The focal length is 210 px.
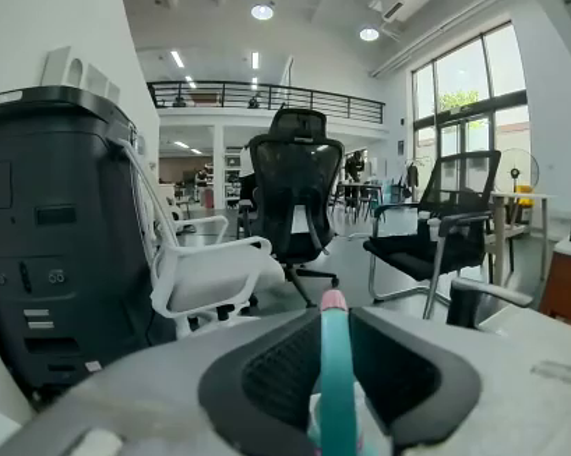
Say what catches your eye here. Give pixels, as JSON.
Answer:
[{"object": "bottle", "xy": [335, 377]}]

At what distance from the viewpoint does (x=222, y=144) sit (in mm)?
4931

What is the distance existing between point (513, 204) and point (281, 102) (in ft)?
18.543

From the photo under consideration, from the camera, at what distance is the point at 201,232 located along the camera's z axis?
3279 millimetres

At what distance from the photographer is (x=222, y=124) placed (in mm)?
4829

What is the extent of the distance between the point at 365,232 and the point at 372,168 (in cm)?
381.7

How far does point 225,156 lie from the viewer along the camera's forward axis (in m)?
5.341

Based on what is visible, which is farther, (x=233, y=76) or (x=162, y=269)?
(x=233, y=76)

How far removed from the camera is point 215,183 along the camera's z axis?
510.2 cm

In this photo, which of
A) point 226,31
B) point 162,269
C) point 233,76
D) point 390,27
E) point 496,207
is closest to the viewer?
point 162,269

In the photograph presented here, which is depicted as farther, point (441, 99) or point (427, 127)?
point (427, 127)

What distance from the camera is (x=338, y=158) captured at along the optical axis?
108.2 cm

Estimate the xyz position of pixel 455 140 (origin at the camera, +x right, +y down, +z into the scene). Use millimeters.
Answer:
(3744, -1915, 3459)

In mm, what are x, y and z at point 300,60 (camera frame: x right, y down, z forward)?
(249, -4596, 4750)

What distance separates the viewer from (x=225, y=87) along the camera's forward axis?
16.009ft

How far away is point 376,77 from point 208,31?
5.058 m

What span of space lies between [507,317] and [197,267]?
2.758ft

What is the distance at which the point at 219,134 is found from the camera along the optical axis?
15.983 ft
